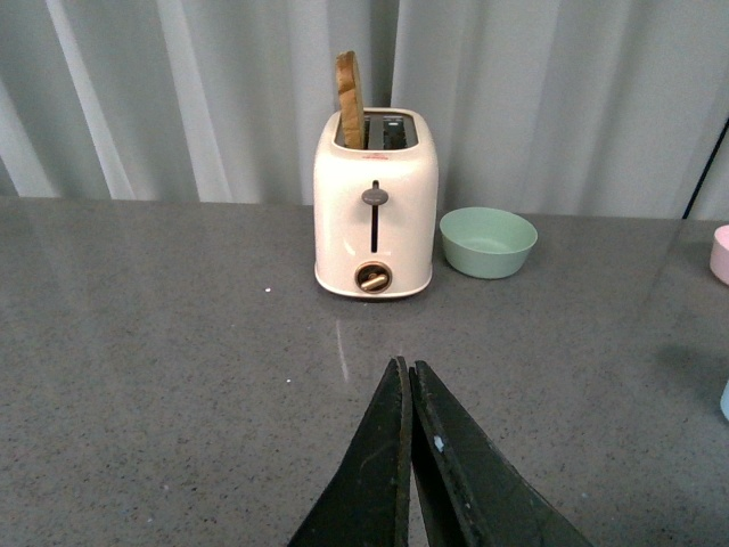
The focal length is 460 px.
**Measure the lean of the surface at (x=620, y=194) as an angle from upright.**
3°

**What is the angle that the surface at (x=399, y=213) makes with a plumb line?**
1°

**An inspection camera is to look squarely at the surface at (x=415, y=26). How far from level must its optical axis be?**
5°

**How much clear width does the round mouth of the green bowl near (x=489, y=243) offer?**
0.119 m

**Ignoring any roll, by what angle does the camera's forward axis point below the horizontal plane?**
32°

